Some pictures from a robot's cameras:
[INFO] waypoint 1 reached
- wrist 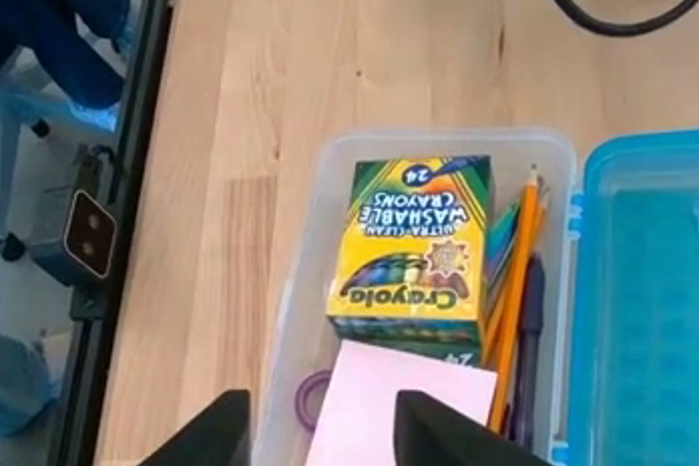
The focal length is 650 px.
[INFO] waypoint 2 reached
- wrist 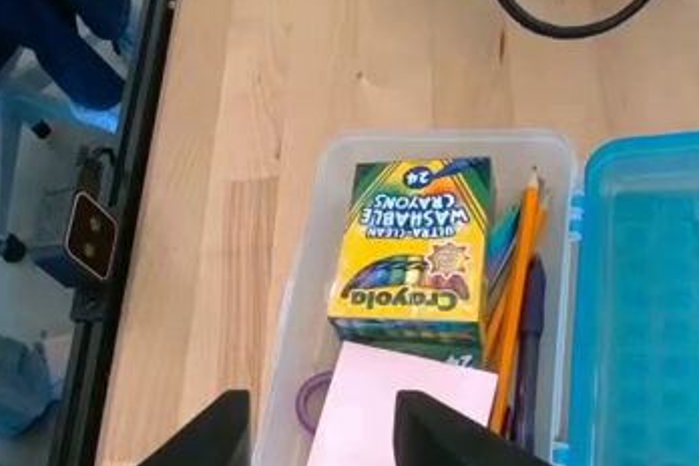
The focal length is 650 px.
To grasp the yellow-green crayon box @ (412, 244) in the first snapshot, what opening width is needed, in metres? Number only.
0.07
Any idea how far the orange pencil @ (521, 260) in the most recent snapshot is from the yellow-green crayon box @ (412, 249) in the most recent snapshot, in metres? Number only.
0.06
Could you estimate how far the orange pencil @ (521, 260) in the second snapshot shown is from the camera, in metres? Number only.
0.32
